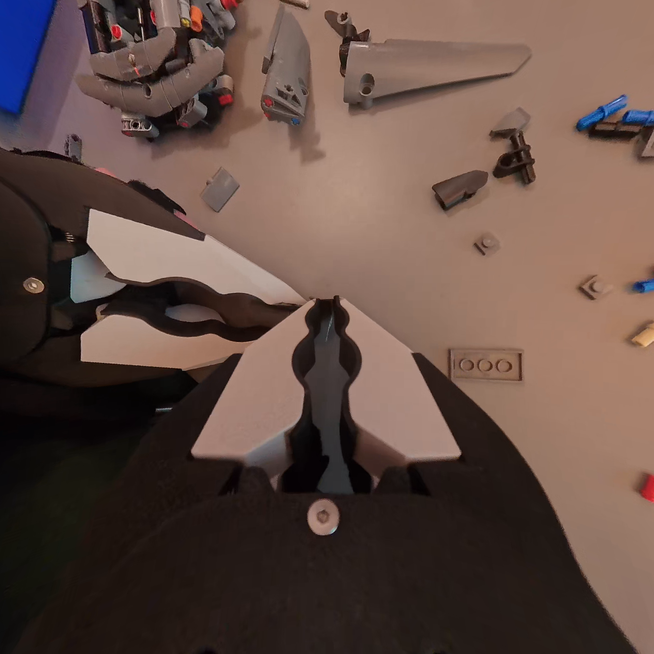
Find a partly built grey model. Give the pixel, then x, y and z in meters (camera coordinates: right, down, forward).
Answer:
[152, 71], at (-0.102, -0.150, 0.161)

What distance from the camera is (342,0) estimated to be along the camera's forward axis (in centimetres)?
15.9

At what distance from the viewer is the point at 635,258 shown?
0.117 meters

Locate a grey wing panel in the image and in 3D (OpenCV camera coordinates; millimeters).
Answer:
(424, 71), at (49, -128, 138)

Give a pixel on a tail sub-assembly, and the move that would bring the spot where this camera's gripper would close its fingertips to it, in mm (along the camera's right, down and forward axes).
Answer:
(286,78), offset (-22, -118, -6)

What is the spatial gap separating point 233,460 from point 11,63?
403 millimetres

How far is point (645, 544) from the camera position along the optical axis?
116 mm

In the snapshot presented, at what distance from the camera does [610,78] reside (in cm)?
12.0

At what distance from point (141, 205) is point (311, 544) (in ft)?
0.416

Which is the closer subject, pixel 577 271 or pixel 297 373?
pixel 297 373

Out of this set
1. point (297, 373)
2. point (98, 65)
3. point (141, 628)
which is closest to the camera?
point (141, 628)

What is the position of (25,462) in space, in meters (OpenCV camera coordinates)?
(-0.143, 0.064, 0.130)

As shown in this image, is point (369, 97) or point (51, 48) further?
point (51, 48)

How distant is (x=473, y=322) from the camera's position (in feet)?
0.452

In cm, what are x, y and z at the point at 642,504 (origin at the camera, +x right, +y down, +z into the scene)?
(13.4, 7.5, 11.6)

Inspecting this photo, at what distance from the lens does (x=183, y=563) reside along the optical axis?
0.143 feet

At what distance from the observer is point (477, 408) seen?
2.95 inches

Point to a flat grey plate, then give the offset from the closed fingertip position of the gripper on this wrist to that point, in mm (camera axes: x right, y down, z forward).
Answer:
(484, 364), offset (77, 33, -17)

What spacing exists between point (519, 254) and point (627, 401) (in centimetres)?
7.7

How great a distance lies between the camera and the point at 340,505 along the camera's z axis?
5.2cm

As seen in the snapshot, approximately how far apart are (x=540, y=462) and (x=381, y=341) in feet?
0.336
